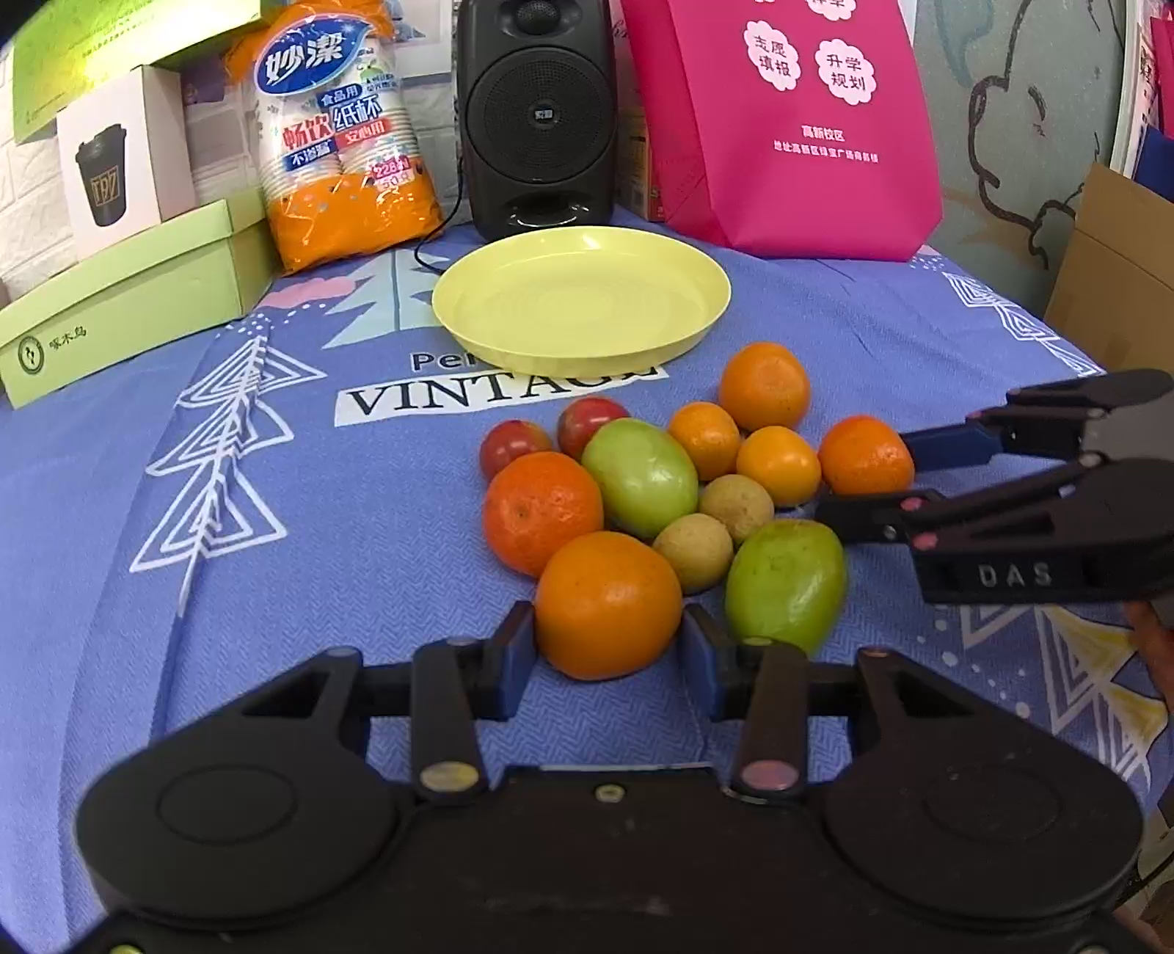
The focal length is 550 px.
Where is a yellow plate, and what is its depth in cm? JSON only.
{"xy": [585, 299], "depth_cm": 34.0}
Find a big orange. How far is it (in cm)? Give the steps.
Location: (609, 594)
Edges: (535, 610), (682, 600)
Apparent span = sqrt((682 - 535)^2 + (610 - 600)^2) = 147 px
Actual span: about 4.1 cm
Distance from the camera = focal length * actual span / apparent span = 550 * 4.1 / 147 = 15.3 cm
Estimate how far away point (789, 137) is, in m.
0.38
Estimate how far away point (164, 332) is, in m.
0.31
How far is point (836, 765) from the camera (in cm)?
12.7
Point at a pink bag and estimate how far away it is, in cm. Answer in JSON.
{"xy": [789, 120], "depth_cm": 37.5}
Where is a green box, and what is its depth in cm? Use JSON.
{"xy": [193, 273], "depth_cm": 29.4}
